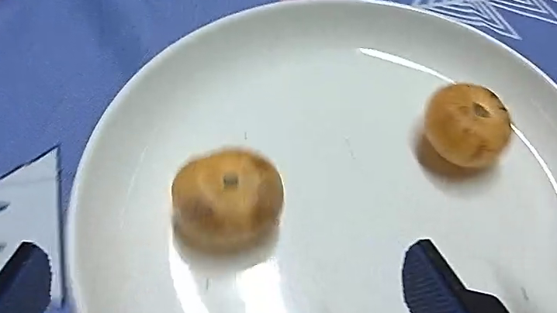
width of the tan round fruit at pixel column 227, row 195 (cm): 4.4
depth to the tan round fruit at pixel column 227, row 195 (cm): 18.1
